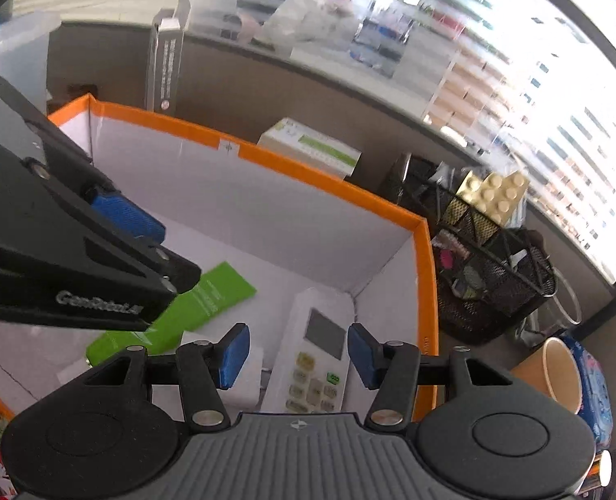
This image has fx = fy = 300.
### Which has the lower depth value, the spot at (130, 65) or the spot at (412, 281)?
the spot at (412, 281)

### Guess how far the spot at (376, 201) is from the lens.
7.7 inches

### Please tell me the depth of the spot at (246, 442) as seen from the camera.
1.9 inches

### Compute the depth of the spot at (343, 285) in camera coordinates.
10.2 inches

